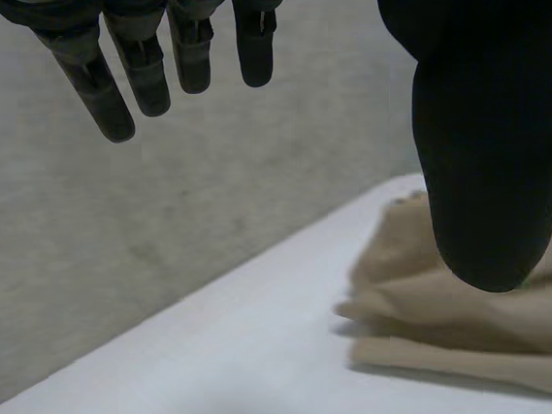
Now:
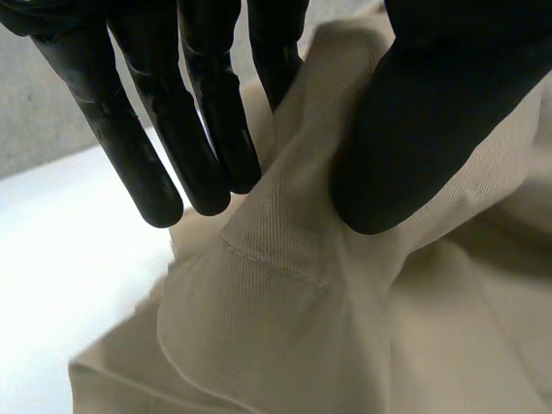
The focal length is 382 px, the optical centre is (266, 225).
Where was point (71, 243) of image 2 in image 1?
out of view
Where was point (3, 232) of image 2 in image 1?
out of view
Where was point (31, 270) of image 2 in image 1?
out of view
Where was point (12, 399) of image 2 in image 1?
out of view
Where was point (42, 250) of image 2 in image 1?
out of view
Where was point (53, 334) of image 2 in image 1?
out of view
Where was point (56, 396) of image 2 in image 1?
out of view
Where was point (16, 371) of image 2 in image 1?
out of view
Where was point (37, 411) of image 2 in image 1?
out of view
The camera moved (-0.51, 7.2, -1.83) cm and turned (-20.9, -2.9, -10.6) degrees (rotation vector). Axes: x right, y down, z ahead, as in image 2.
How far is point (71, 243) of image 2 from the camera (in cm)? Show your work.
Same point in image 1: out of view, so can't triangulate
Depth ≈ 47.3 cm
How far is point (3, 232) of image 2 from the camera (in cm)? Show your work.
Same point in image 1: out of view, so can't triangulate
Depth ≈ 50.3 cm
